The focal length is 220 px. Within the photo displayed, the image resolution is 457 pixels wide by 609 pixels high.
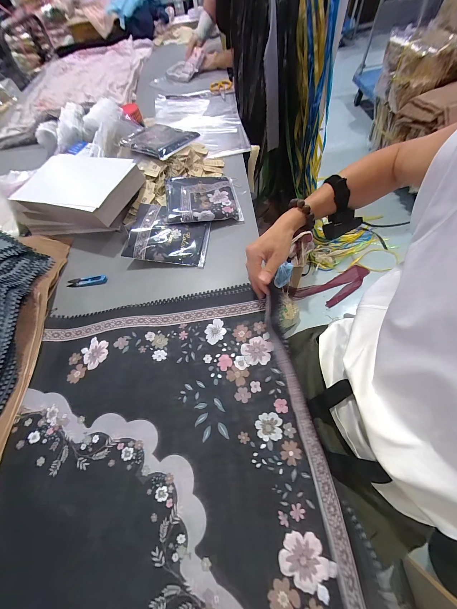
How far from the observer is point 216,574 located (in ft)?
0.92

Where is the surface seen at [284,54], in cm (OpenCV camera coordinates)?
(19.4, -87.4, 77.1)

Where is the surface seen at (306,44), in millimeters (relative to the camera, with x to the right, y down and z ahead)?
(276, -917, 778)

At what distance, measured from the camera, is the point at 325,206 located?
40.2 cm

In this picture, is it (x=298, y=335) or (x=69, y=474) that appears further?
(x=298, y=335)

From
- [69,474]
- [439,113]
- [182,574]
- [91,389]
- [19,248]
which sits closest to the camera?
[182,574]

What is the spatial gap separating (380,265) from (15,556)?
163.0cm

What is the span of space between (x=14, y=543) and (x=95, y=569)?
0.423ft

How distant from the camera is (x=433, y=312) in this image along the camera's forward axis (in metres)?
0.24

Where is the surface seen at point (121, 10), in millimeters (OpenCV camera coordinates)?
(-619, -1703, 1279)

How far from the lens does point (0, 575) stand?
0.970 ft

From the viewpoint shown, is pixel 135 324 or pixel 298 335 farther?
pixel 298 335

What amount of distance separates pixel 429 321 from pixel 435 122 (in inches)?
58.18

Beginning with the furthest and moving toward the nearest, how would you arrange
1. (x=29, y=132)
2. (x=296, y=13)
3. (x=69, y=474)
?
(x=29, y=132) → (x=296, y=13) → (x=69, y=474)

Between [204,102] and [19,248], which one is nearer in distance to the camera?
[19,248]

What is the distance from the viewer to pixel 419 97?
1.19m

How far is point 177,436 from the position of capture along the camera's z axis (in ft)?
1.17

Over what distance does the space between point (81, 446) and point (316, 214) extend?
1.829ft

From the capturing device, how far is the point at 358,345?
40.0 centimetres

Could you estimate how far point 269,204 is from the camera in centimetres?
121.0

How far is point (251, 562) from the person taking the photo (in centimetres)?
28.5

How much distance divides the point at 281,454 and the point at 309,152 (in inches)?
47.16

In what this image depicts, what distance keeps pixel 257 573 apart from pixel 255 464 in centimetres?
11.4
